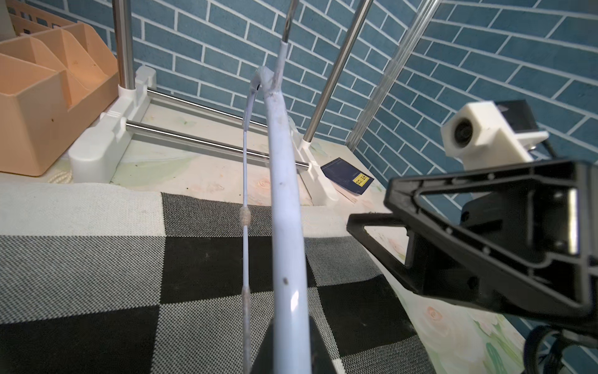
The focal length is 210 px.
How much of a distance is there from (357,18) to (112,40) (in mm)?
505

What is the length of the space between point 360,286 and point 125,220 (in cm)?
29.4

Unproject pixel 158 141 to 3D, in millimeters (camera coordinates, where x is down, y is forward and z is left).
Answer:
(-98, 373, 238)

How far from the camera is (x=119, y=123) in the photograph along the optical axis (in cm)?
31.6

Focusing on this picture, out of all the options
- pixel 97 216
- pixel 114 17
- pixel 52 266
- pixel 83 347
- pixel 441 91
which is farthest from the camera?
pixel 441 91

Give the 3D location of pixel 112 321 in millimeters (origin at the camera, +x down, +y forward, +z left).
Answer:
(87, 160, 138)

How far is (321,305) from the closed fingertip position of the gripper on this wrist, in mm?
166

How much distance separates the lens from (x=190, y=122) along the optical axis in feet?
1.502

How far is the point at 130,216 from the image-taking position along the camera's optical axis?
23.1 centimetres

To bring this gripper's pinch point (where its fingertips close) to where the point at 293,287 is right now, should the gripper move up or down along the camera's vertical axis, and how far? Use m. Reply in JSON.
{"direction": "up", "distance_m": 0.030}

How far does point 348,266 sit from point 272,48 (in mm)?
569

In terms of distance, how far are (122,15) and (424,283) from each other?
0.487 meters

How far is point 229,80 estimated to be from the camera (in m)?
0.587

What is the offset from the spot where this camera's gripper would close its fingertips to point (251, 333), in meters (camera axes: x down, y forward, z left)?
(0.064, 0.097, 0.037)

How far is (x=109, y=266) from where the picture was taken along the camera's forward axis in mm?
188

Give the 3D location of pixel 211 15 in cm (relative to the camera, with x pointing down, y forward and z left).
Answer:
(-39.9, 48.3, 18.6)

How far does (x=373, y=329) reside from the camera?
0.246 meters

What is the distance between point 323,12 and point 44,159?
2.125ft

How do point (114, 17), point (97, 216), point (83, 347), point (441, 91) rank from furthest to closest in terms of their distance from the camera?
point (441, 91) > point (114, 17) > point (97, 216) > point (83, 347)

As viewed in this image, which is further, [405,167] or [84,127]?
[405,167]

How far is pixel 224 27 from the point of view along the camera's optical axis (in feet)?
1.661

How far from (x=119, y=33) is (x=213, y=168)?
0.224 metres

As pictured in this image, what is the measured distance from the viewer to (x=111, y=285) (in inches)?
6.97

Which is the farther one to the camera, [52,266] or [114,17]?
[114,17]

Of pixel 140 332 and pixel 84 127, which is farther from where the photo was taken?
pixel 84 127

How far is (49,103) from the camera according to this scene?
0.800 feet

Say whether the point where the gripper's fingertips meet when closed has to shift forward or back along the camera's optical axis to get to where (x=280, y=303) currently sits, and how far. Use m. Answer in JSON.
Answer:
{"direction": "back", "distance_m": 0.042}
